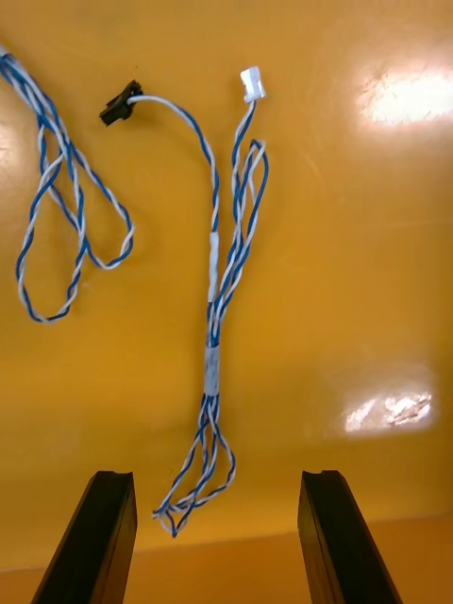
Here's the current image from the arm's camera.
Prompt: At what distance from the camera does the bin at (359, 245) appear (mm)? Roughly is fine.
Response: 124

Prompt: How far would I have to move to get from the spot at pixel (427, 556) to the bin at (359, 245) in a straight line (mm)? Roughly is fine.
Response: 134

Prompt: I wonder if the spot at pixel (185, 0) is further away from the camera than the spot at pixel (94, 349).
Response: No

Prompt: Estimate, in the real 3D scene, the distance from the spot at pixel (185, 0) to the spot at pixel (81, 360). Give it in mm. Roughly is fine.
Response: 114

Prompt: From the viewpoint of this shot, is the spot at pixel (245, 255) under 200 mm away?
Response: Yes

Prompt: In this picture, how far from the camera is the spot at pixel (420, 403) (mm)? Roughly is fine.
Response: 147

